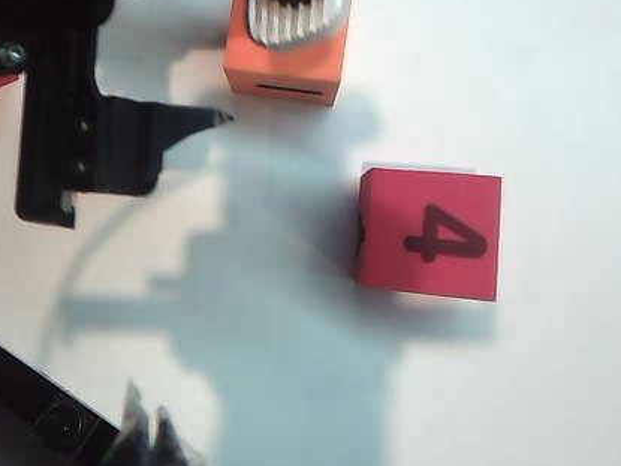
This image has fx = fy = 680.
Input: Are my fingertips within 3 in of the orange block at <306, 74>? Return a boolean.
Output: false
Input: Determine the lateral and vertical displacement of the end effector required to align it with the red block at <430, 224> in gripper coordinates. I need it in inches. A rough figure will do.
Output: right by 4 in and down by 3 in
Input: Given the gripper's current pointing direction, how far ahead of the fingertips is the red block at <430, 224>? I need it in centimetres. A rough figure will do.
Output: 16 cm
